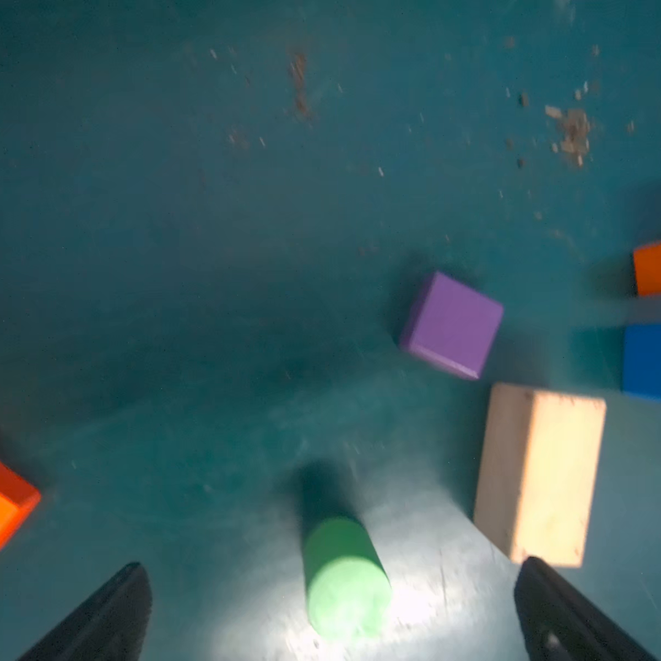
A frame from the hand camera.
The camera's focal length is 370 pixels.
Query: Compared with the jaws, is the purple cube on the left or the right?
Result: The side of the gripper that the purple cube is on is the right.
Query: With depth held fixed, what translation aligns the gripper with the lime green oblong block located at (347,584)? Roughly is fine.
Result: The gripper is lined up with the lime green oblong block located at (347,584) once it moves 1 centimetre right and 3 centimetres down.
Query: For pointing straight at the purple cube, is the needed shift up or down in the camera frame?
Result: In the wrist camera frame, the gripper points at the purple cube by going up.
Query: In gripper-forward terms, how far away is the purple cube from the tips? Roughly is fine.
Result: Along the tool axis, the purple cube sits beyond the tool tip by 7 centimetres.
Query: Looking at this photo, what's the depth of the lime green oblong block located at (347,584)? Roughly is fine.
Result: The lime green oblong block located at (347,584) sits 12 centimetres from the camera.
